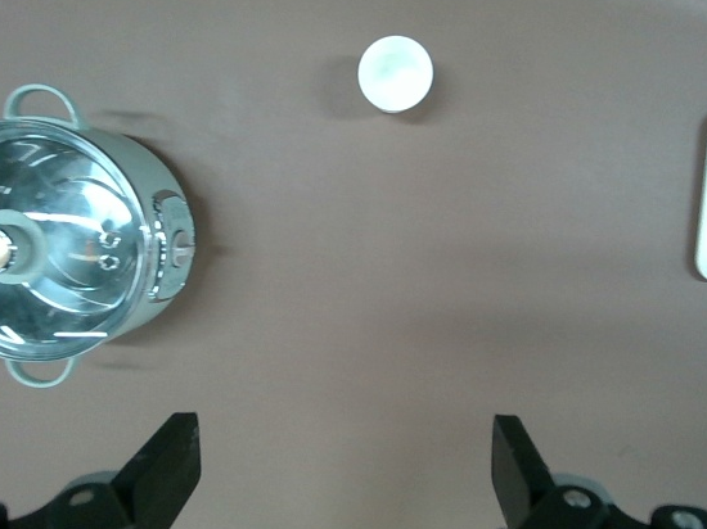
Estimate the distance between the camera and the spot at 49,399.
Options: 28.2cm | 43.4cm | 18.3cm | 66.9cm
66.9cm
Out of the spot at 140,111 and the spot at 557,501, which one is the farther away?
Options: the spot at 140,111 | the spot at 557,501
the spot at 140,111
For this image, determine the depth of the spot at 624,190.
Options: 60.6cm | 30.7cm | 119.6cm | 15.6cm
60.6cm
